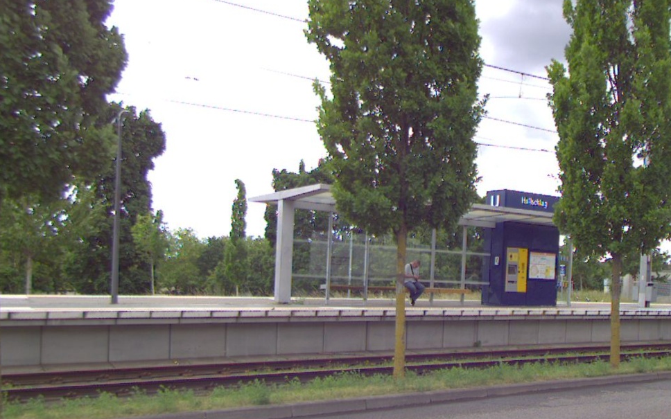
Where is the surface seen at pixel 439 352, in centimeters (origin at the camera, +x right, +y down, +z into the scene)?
(252, 328, 1598)

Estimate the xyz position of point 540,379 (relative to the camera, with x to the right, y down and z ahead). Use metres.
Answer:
(3.05, 2.41, 9.78)

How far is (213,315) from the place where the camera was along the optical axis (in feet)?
46.3

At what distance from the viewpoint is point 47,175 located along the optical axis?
26.8ft

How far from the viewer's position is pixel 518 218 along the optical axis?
70.9ft

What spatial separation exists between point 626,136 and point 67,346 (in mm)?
11054

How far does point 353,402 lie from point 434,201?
10.6 ft

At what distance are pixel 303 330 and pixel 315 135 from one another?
653 centimetres

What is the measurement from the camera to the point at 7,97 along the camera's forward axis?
713 cm

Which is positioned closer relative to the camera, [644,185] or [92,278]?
[644,185]

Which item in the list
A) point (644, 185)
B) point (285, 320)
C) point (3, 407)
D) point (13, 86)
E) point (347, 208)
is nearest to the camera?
point (13, 86)

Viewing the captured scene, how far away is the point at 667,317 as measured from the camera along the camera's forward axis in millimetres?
22850

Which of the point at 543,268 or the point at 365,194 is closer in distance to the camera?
the point at 365,194

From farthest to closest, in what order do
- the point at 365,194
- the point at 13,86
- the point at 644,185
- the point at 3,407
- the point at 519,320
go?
the point at 519,320
the point at 644,185
the point at 365,194
the point at 3,407
the point at 13,86

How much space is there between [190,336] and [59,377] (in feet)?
10.0

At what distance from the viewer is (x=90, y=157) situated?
8285 mm

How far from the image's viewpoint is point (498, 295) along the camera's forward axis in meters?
21.1

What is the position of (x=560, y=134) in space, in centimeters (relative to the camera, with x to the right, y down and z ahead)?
(432, -138, 1299)

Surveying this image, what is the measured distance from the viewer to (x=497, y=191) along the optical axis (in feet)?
70.4

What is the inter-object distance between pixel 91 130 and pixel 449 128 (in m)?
4.58

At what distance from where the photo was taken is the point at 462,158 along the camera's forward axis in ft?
33.8

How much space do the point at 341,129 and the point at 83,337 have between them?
6523mm

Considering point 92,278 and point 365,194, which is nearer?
point 365,194
